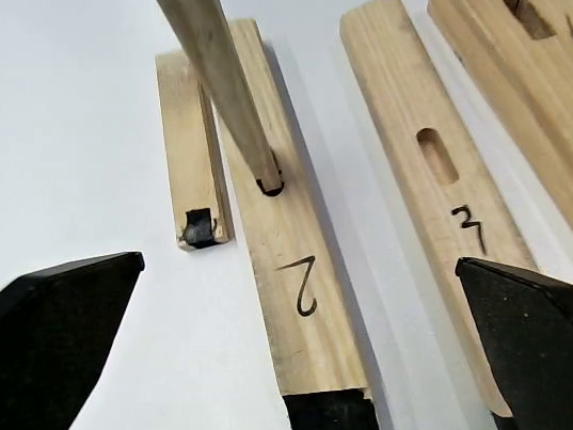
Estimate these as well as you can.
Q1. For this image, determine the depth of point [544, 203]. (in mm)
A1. 157 mm

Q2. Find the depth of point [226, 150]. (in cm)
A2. 18.1 cm

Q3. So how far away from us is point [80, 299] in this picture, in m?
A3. 0.073 m

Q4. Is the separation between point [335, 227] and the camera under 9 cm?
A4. No

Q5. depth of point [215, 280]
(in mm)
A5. 172 mm

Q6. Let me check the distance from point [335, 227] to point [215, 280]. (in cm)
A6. 7.0 cm

